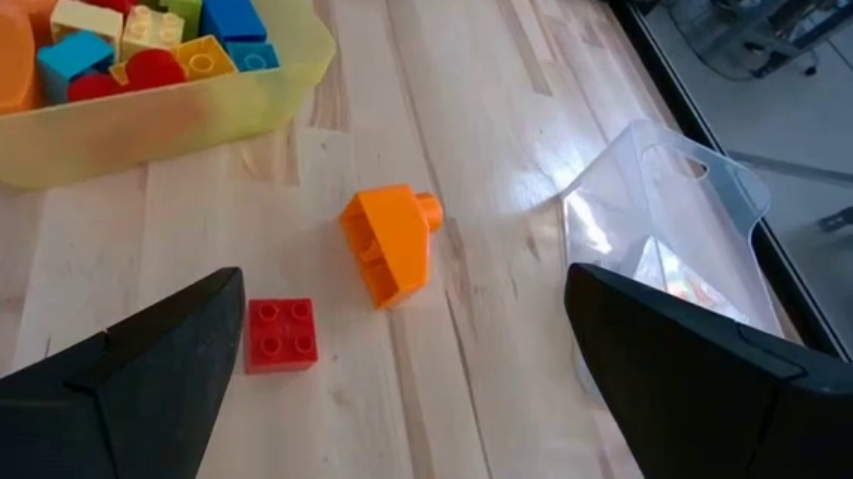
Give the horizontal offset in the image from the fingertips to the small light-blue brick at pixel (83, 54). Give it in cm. 16.1 cm left.
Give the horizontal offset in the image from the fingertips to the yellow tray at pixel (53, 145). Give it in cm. 15.7 cm left.
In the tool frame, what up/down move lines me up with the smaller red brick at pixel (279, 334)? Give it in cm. 8.2 cm down.
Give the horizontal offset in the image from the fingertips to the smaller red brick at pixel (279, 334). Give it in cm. 5.5 cm left.
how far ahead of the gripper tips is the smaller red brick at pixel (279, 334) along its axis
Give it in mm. 102 mm.
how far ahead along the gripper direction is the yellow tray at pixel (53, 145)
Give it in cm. 12.2 cm.
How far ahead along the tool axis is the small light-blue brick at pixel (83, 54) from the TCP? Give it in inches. 6.6 in.
